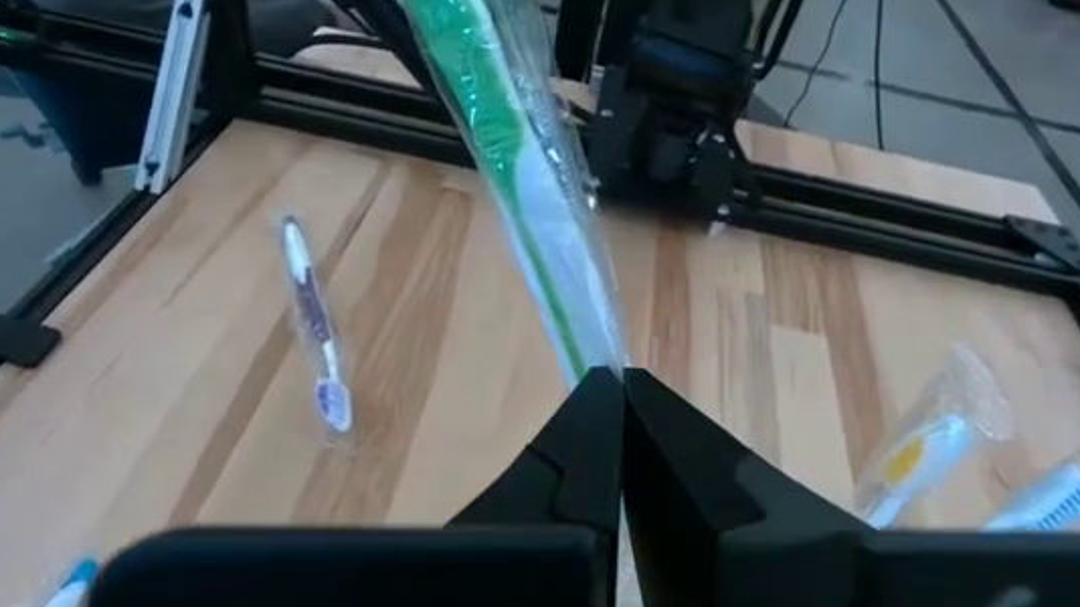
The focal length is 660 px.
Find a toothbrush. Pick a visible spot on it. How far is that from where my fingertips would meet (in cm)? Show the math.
Where the fingertips would meet: pixel (620, 394), depth ≈ 10.9 cm
Toothbrush: pixel (923, 458), depth ≈ 19.8 cm
Ahead = object depth - fingertip depth = 19.8 - 10.9 = 8.9 cm
Right of the fingertips ≈ 10.1 cm
Down from the fingertips ≈ 3.5 cm
Straight-line distance = √(ahead² + right² + down²) = √(8.9² + 10.1² + 3.5²) = 13.9 cm
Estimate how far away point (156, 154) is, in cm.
47.8
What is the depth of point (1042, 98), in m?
3.099
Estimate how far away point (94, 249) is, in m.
0.428
